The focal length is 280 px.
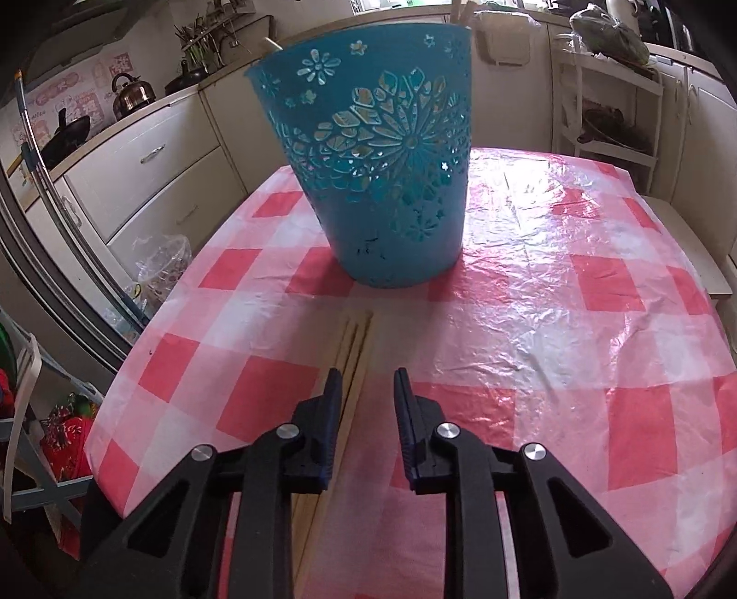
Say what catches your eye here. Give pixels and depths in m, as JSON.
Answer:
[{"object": "basket", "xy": [387, 166], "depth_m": 0.122}, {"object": "loose chopsticks", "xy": [352, 349], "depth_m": 0.166}]

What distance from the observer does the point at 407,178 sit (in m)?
0.128

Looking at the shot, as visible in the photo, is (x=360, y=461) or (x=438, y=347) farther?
(x=438, y=347)

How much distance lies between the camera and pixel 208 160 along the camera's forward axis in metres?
1.052

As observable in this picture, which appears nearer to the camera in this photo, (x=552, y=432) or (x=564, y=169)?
(x=552, y=432)

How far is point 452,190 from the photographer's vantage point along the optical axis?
14.4 cm

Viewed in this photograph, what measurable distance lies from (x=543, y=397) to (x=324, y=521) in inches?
4.82

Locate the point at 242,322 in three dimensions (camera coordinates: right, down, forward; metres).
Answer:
(-0.096, 0.010, 0.201)

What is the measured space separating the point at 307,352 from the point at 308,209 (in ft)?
0.592

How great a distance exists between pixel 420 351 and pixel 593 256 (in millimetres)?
161

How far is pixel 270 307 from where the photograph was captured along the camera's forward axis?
0.671 feet

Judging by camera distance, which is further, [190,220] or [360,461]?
[190,220]

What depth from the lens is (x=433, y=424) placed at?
85 mm

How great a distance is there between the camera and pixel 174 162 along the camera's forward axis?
87.6 cm

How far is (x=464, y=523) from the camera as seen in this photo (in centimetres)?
4.5

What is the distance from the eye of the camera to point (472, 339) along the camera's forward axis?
15.3 centimetres

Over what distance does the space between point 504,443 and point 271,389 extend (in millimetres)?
131

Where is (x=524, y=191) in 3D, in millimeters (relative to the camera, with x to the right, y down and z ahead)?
(159, -120, 240)
